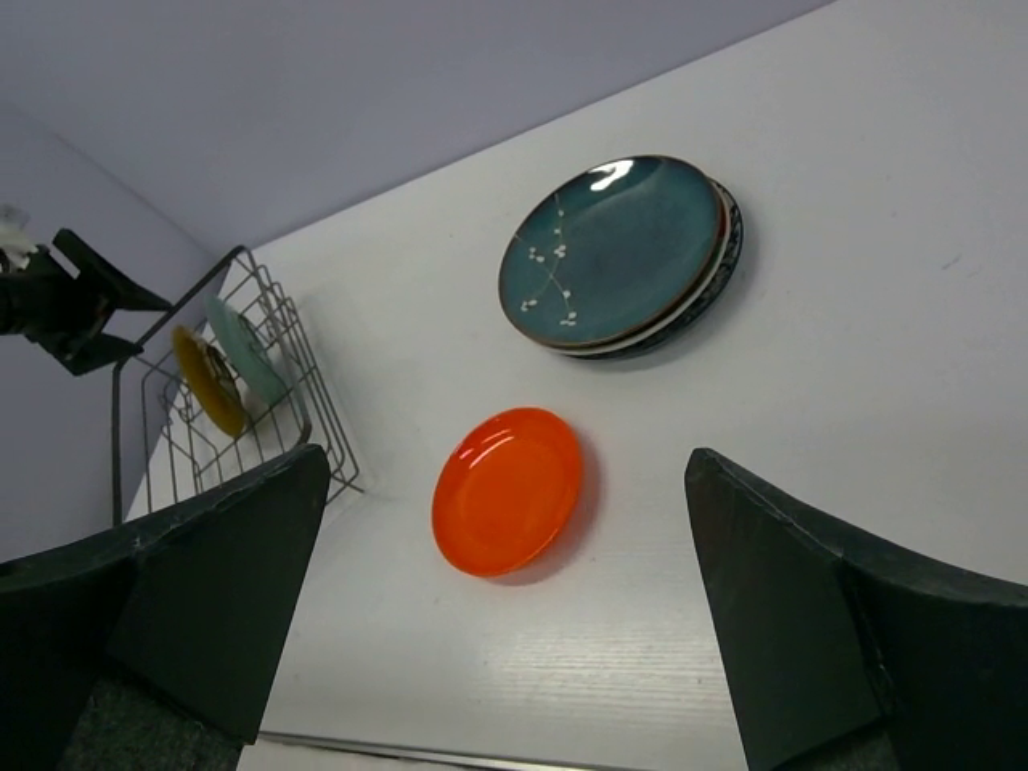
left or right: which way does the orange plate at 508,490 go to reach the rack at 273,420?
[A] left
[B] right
A
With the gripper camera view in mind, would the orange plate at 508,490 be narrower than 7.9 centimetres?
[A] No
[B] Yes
A
